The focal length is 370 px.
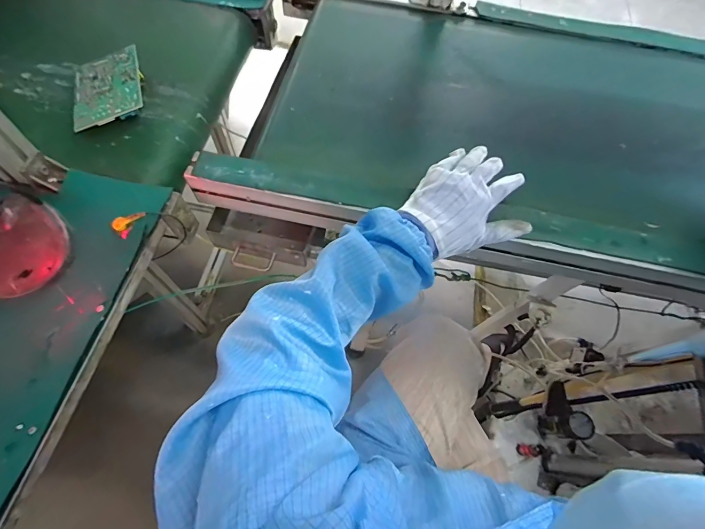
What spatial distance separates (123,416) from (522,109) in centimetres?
145.4

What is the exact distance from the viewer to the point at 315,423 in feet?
0.852

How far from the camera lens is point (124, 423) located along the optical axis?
4.131 ft

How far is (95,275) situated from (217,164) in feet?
0.733

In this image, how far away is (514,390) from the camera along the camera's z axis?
41.45 inches

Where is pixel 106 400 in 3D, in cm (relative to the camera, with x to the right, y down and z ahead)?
(-79.8, 44.1, 120.3)

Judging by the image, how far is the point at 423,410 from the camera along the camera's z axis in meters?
0.555

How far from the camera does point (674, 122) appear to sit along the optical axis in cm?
56.2

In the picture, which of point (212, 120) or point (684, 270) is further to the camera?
point (212, 120)

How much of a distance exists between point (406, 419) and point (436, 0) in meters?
0.682

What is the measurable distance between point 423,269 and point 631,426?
119.9cm

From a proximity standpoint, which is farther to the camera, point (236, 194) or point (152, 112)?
point (152, 112)

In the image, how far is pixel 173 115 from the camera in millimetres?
545

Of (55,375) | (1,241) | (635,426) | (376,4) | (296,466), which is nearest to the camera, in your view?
(296,466)

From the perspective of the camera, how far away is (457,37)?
2.064 feet

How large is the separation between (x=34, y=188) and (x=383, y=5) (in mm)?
605

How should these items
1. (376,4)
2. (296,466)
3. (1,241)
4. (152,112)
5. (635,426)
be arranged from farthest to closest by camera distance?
1. (635,426)
2. (376,4)
3. (152,112)
4. (1,241)
5. (296,466)

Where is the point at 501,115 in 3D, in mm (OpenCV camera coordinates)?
(221, -222, 552)

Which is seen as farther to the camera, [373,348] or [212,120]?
[373,348]

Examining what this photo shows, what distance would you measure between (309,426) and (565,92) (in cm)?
60.5

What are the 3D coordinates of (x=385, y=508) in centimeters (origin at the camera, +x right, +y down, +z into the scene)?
(1.9, 13.9, 21.1)

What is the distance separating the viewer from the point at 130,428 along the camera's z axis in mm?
1274

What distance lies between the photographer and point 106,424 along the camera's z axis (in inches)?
47.32
